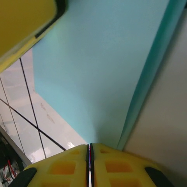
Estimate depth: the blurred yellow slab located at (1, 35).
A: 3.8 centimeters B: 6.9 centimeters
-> A
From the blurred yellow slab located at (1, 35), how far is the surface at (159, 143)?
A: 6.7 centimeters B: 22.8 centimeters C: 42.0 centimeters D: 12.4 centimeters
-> A
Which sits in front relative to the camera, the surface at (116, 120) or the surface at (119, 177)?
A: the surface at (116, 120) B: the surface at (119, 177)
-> B
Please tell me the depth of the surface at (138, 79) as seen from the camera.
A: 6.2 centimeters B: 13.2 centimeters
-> A
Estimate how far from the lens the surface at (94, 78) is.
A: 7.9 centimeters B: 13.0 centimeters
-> A
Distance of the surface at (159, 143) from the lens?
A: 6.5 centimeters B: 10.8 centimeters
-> A
